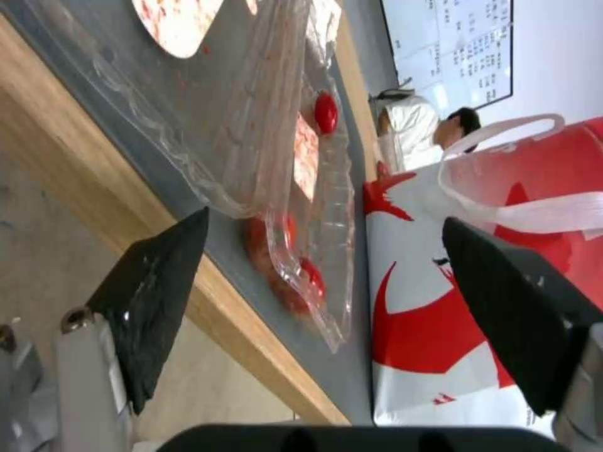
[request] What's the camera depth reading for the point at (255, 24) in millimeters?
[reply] 215 mm
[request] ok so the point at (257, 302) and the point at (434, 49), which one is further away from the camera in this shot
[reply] the point at (434, 49)
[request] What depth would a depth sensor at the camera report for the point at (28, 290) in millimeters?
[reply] 659 mm
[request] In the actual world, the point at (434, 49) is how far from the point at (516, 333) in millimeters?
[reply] 3233 mm
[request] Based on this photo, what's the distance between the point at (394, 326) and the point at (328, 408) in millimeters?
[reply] 148 mm
